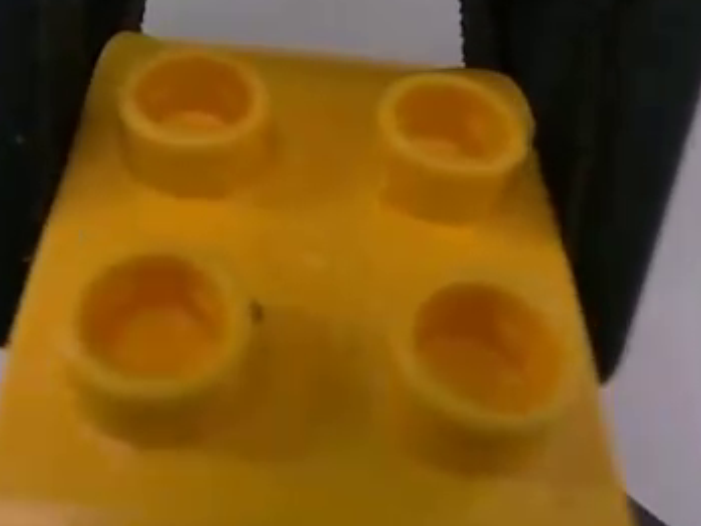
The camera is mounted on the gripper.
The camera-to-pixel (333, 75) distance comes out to 0.06 m.
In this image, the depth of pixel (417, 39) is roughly 0.15 m.
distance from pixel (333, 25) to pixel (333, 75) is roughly 0.10 m
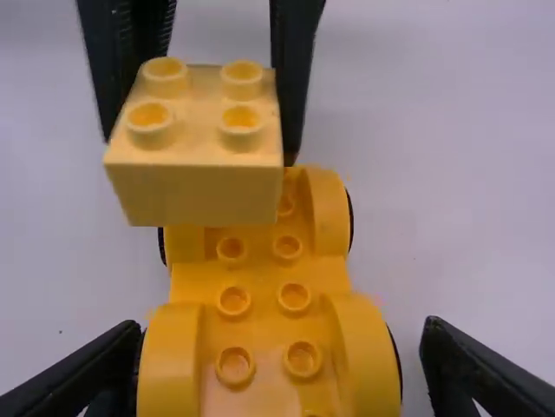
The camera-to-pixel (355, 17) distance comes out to 0.28 m.
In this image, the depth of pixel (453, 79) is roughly 0.23 m.
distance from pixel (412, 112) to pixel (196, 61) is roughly 0.14 m
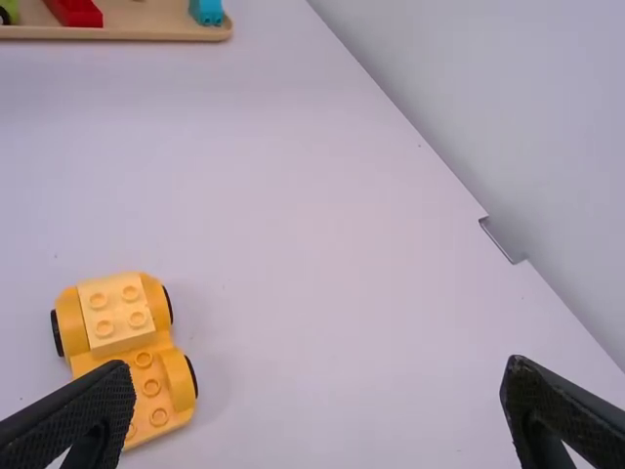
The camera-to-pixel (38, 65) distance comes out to 0.34 m.
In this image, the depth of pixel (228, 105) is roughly 0.40 m.
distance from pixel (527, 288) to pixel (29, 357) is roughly 0.44 m
